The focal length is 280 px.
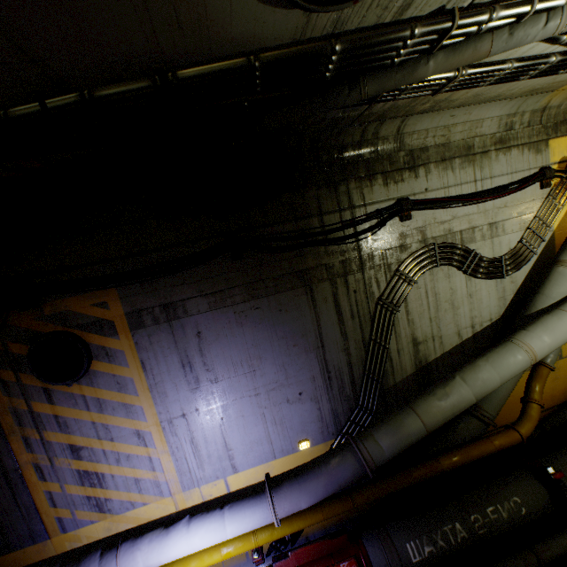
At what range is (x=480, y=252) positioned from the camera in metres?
5.38

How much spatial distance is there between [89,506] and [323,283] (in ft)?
17.3

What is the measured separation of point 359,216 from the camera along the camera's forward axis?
480cm

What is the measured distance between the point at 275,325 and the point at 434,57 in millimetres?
3826

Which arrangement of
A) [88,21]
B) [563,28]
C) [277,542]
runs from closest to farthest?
[88,21], [563,28], [277,542]

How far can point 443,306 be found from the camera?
5.37 meters

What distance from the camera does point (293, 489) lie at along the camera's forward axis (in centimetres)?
394

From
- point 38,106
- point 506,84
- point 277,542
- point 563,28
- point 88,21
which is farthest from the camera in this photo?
point 277,542

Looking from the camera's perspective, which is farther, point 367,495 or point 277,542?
point 277,542

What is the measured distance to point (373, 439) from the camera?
4.14 meters

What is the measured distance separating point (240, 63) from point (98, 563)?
5.66 m

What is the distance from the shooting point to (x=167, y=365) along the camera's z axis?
4.54 metres

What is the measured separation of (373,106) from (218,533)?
234 inches

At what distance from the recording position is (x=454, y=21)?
6.76 feet

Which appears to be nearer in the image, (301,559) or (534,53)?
(534,53)

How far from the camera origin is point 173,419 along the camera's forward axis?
15.3ft

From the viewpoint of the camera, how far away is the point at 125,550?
11.9 feet

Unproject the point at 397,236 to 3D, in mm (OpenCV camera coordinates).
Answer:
(2016, -839, 5020)

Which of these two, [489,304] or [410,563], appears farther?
[489,304]

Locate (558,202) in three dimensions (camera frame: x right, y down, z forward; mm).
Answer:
(5318, -1567, 5480)

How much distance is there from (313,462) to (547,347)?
4.01 m

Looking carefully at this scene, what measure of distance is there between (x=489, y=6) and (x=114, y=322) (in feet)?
17.8

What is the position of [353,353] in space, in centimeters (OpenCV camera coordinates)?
(126, 126, 513)
